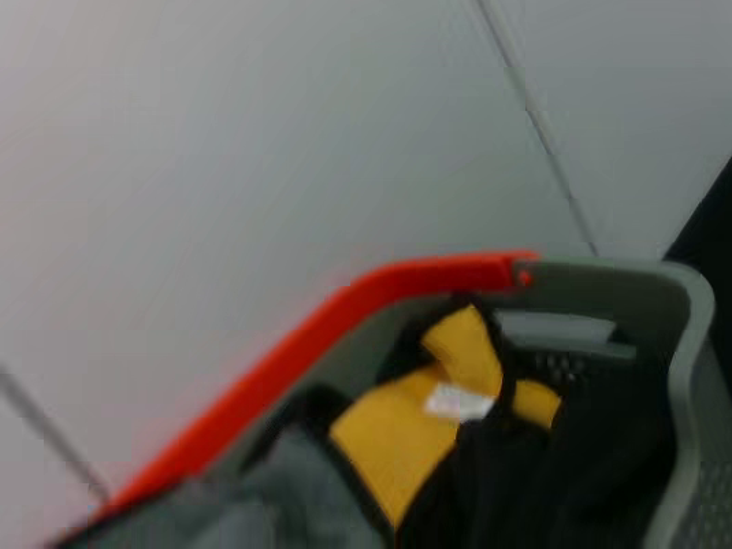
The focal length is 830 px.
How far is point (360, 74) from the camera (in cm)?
49.9
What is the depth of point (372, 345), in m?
0.50
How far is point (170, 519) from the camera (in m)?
0.38
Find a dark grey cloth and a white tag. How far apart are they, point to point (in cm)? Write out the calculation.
Dark grey cloth: at (293, 501), depth ≈ 35.5 cm
White tag: at (448, 401), depth ≈ 41.1 cm
Offset in the image plane ≈ 7.3 cm
Depth offset = 41.1 - 35.5 = 5.6 cm
Distance = sqrt(offset in the image plane^2 + depth offset^2) = sqrt(7.3^2 + 5.6^2) = 9.2 cm
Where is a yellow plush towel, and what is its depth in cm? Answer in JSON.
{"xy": [387, 436], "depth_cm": 38.8}
